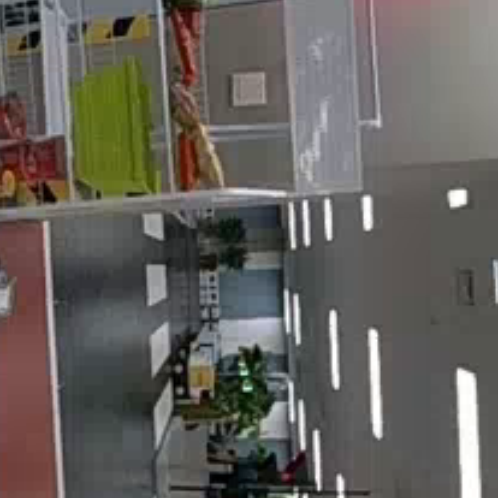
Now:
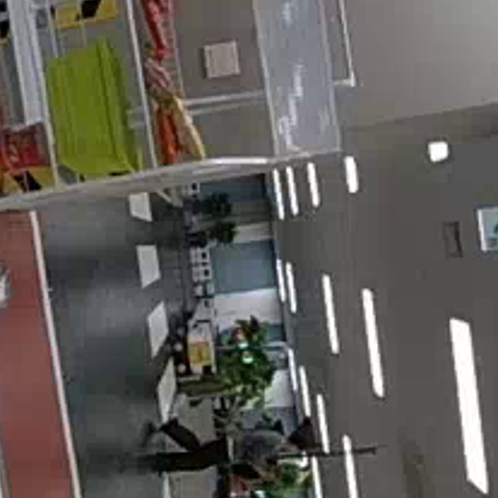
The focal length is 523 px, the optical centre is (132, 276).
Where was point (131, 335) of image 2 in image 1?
[132, 353]
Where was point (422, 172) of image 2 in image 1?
[440, 216]
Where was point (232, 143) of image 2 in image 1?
[252, 173]
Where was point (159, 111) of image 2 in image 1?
[182, 136]
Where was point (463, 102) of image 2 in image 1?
[489, 152]
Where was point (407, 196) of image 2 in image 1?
[423, 239]
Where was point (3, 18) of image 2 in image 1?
[35, 28]
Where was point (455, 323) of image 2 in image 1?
[461, 373]
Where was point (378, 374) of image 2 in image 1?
[378, 415]
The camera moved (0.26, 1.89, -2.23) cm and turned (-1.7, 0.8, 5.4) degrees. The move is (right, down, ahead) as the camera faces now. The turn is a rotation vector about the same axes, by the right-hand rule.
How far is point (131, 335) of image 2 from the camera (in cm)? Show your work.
In image 1: (132, 353)
Lens distortion: small
Without the rotation = (132, 353) rotated by (1.7, -0.8, -5.4) degrees = (131, 337)
Shift in y = 337 - 335 = 2 px, too small to triangulate
Depth by eye ~ 569.6 cm
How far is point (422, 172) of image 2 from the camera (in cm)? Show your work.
In image 1: (440, 216)
Lens distortion: small
Without the rotation = (440, 216) rotated by (1.7, -0.8, -5.4) degrees = (424, 172)
Shift in x = 424 - 422 = 2 px, too small to triangulate
Depth by eye ~ 410.5 cm
